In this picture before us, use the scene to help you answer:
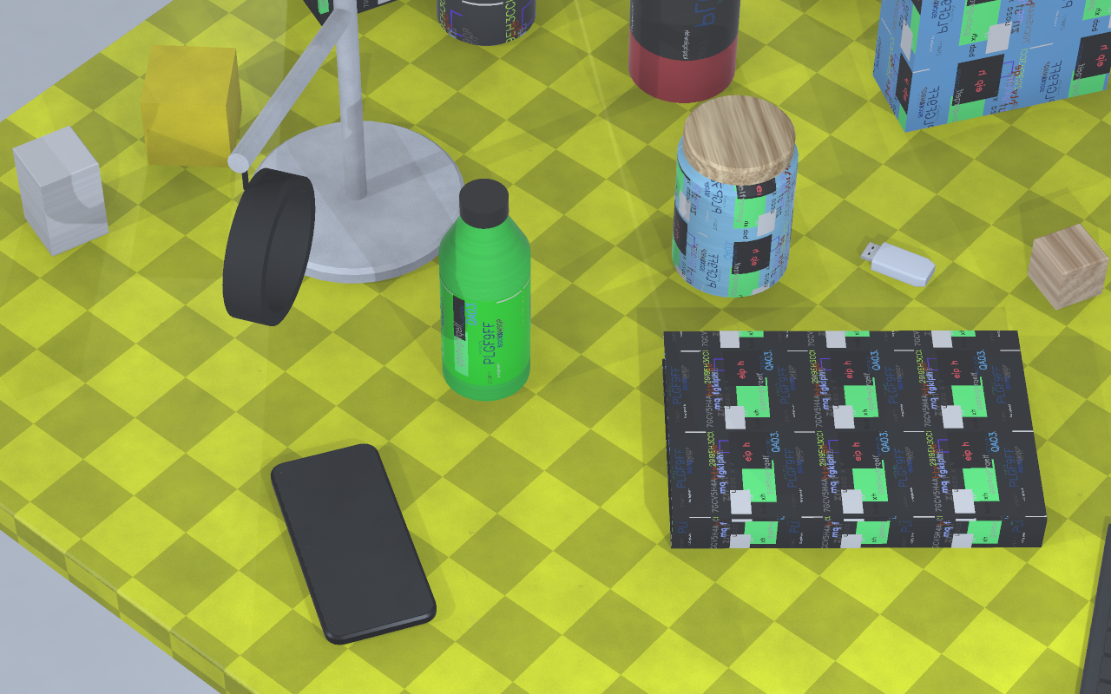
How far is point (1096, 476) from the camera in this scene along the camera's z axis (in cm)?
182.5

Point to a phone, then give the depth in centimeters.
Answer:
(352, 544), 177.4 centimeters

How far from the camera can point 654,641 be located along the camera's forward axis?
1737 mm

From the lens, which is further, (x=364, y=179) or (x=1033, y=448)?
(x=364, y=179)

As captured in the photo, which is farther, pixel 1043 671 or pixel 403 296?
pixel 403 296

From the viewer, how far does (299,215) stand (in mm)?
1781

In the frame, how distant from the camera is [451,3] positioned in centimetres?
206.2

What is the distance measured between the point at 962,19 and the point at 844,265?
0.607ft

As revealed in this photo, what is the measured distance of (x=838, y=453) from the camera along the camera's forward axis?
1801mm

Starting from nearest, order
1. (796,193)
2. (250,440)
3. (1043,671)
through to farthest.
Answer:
(1043,671) < (250,440) < (796,193)

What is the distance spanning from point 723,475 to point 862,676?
15.4 centimetres

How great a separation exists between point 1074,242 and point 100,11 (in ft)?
6.019

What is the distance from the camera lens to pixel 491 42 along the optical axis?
207.8cm

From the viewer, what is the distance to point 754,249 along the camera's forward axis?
1.886 meters

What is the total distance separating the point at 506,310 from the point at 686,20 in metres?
0.299

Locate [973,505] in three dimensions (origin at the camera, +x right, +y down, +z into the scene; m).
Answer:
(0.253, 0.096, 1.774)

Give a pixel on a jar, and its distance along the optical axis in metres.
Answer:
(734,196), 1.848 metres

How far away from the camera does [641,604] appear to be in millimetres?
1755

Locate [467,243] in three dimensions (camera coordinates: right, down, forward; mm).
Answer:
(-53, -63, 1776)
